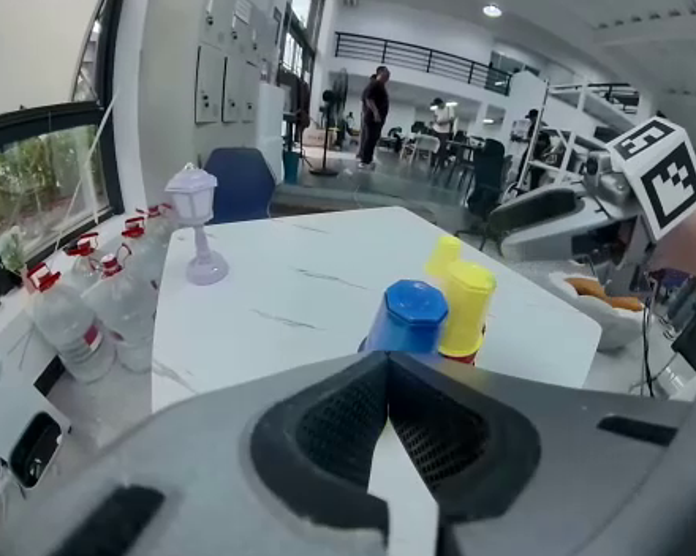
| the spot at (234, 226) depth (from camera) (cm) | 56.8 |
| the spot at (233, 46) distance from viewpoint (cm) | 104.3 |
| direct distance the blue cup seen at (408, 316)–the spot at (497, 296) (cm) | 37.6 |
